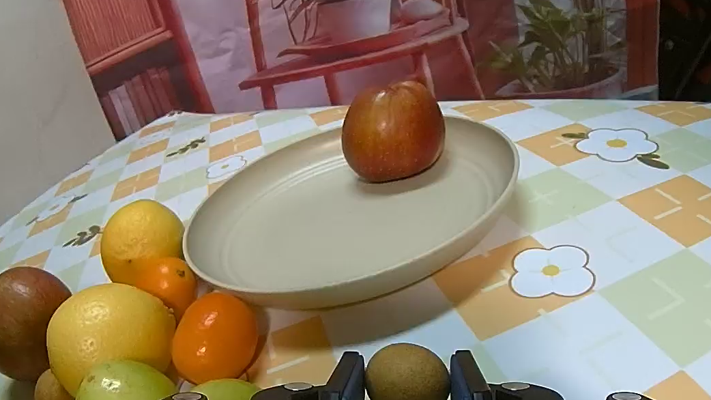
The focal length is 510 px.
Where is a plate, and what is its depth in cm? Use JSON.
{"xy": [292, 233], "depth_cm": 30.0}
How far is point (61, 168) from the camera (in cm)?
110.4
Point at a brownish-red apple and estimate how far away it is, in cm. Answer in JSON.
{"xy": [394, 129], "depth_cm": 29.9}
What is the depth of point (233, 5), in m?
0.813
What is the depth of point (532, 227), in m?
0.259
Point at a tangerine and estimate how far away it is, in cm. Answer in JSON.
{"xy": [216, 335], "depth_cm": 19.7}
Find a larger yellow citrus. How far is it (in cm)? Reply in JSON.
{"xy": [106, 323], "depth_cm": 18.7}
